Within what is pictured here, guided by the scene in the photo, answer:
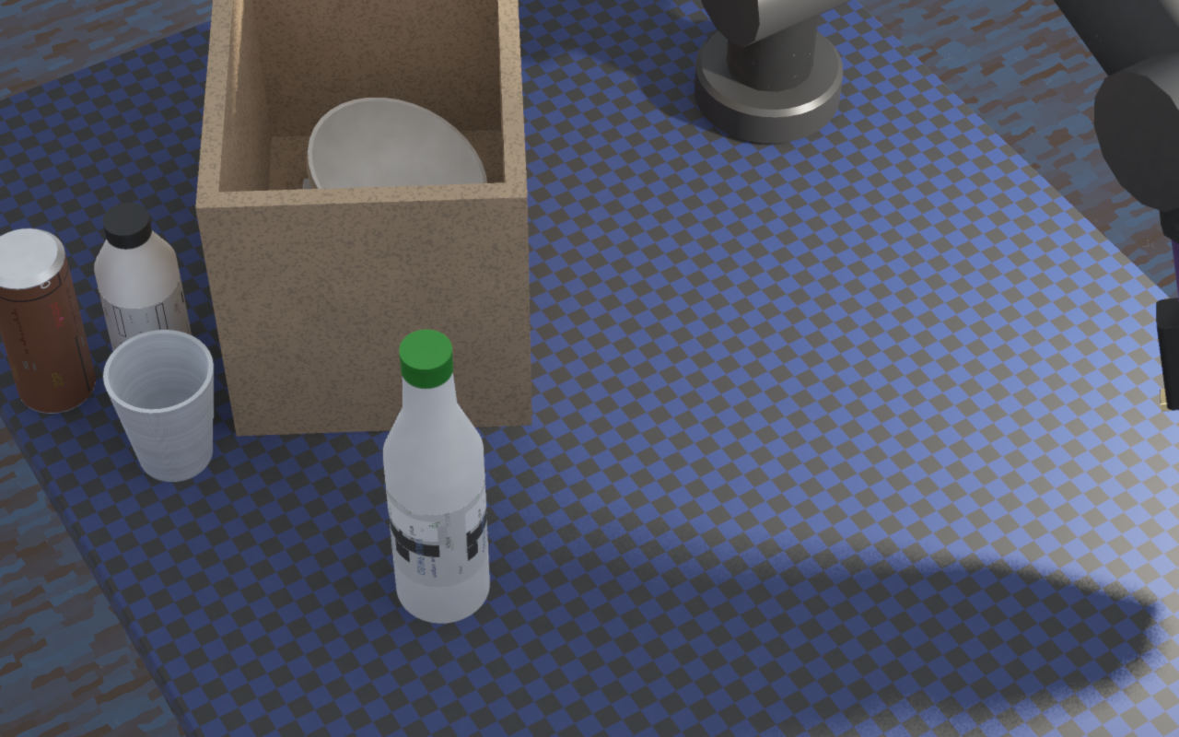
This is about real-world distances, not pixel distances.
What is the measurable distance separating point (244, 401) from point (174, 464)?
62 millimetres

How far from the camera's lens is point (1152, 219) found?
281.0 cm

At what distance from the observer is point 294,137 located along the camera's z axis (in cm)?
171.9

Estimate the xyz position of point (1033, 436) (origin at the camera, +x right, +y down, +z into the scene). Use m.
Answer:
(0.301, 0.046, 1.541)

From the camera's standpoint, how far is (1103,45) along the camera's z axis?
1.306 metres

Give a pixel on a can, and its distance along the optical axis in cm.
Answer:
(42, 323), 147.5 cm

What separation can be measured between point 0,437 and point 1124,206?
54.52 inches

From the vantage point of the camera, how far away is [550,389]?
156.5 centimetres

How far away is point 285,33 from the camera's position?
164.2cm

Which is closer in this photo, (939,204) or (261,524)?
(261,524)

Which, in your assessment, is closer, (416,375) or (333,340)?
(416,375)

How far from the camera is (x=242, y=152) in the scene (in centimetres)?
151.8

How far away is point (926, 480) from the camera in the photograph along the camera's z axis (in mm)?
1516

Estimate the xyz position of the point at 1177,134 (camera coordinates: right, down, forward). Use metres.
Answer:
(0.326, -0.130, 1.257)

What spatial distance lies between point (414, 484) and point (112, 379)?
0.253 meters

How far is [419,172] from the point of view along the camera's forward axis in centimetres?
167.4

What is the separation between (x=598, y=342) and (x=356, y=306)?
216 mm
